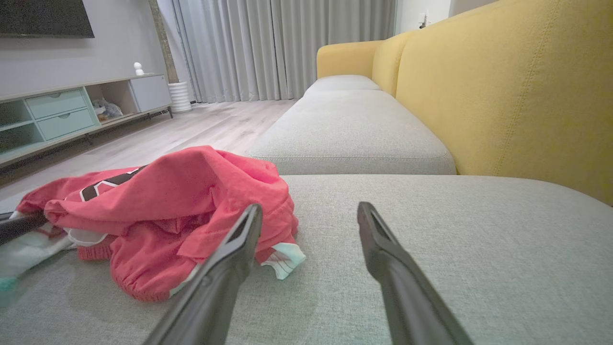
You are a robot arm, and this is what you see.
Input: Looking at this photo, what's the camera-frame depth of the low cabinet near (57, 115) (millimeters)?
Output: 1621mm.
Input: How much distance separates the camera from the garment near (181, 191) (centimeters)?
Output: 18.9cm.
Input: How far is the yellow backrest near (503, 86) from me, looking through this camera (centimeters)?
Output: 45.2cm.
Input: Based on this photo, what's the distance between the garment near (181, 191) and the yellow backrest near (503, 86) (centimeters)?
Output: 59.2cm.
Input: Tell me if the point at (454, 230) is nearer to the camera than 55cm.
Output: Yes.
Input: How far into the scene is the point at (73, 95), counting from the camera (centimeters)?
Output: 172.1cm.
